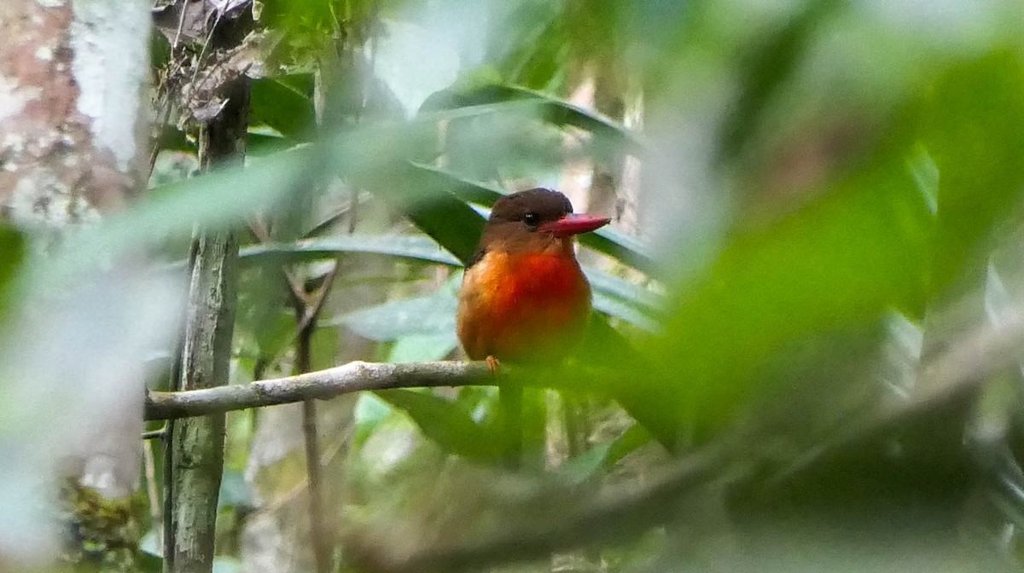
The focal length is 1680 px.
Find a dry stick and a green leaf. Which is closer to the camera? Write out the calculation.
Dry stick: pixel (313, 385), depth ≈ 73.9 cm
Green leaf: pixel (349, 245), depth ≈ 84.8 cm
Depths: 73.9 < 84.8
Answer: dry stick
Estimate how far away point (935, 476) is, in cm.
38.5
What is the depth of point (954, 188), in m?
0.379
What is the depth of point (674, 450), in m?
0.393
